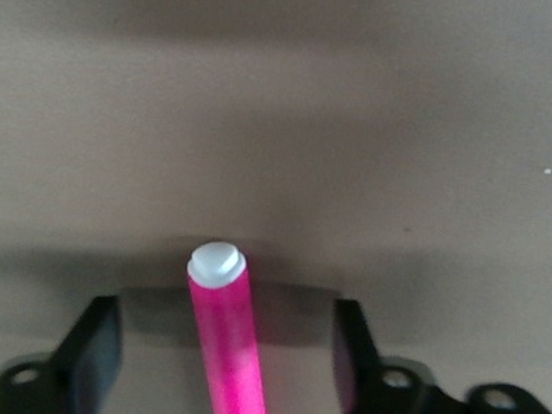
Query: what is distance of the magenta-pink pen to the camera
Result: 146 millimeters
